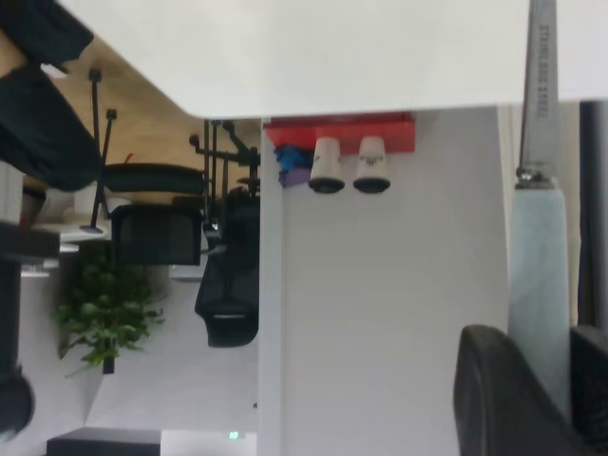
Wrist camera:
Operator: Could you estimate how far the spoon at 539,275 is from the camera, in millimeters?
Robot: Roughly 127 millimeters.
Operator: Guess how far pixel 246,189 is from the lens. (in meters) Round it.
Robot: Roughly 3.25 meters.
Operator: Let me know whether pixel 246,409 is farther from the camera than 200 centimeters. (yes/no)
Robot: Yes.
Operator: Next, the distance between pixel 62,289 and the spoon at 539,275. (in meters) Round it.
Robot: Roughly 5.78 meters.
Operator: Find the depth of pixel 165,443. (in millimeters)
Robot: Roughly 5117 millimeters.
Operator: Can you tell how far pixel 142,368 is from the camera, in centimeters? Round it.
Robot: Roughly 540 centimeters.
